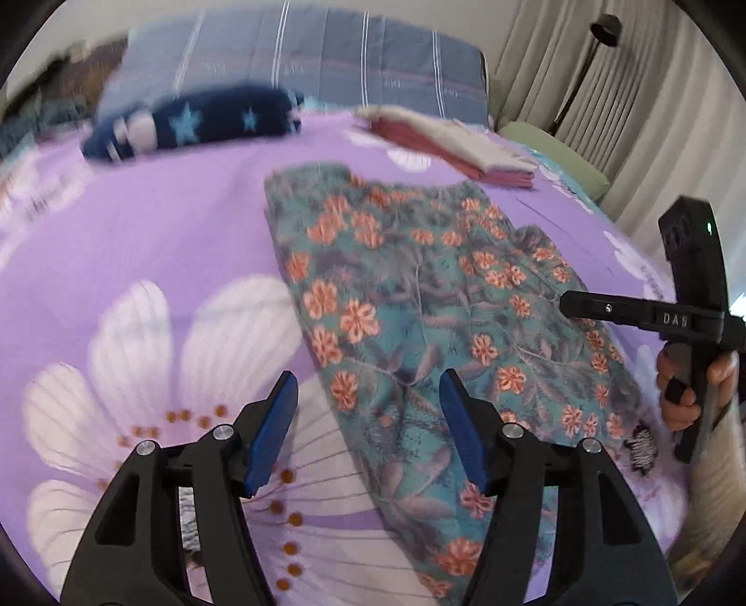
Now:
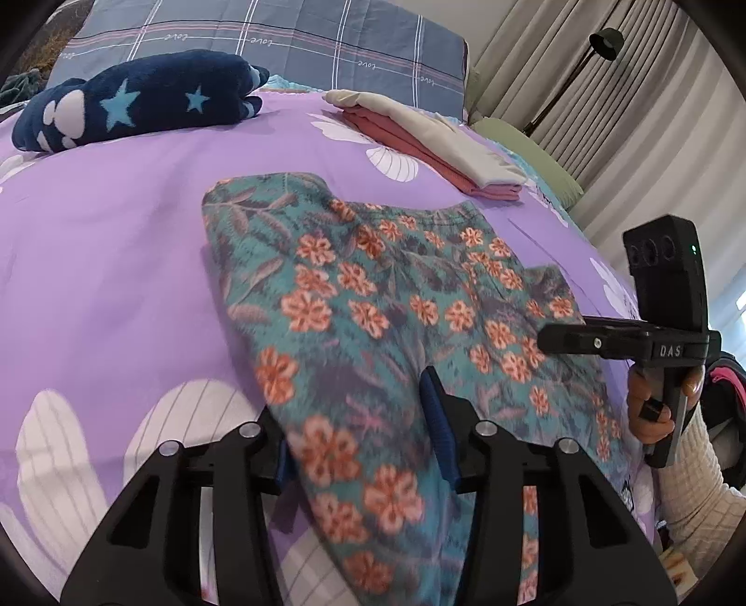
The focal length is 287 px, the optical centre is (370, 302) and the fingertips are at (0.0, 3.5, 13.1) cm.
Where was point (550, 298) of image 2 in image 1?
[533, 250]
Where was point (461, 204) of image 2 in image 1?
[463, 182]
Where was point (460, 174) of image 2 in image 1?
[470, 164]
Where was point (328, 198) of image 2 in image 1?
[348, 174]
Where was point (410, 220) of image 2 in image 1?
[417, 192]
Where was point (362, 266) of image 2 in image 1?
[372, 212]
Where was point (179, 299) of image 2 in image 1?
[248, 236]
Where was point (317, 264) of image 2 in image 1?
[336, 211]
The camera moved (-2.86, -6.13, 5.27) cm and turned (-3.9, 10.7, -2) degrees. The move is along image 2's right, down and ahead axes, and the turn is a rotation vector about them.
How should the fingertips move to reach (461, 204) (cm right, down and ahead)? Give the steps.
Same point in image 1: (463, 182)
Lens distortion: too large to triangulate
Depth ~ 23.4 cm
Right of the camera ~ 8.1 cm
Down from the camera ~ -8.7 cm
From the fingertips = (right, down, depth) - fingertips = (8.1, -8.7, 23.4) - (0.0, 3.5, 13.1) = (8.1, -12.2, 10.3) cm
Between the fingers? no
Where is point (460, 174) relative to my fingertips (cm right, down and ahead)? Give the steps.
Same point in image 1: (470, 164)
Lens distortion: too large to triangulate
Depth ~ 29.1 cm
Right of the camera ~ 10.3 cm
Down from the camera ~ -14.6 cm
From the fingertips = (right, down, depth) - fingertips = (10.3, -14.6, 29.1) - (0.0, 3.5, 13.1) = (10.3, -18.1, 16.0) cm
Between the fingers? no
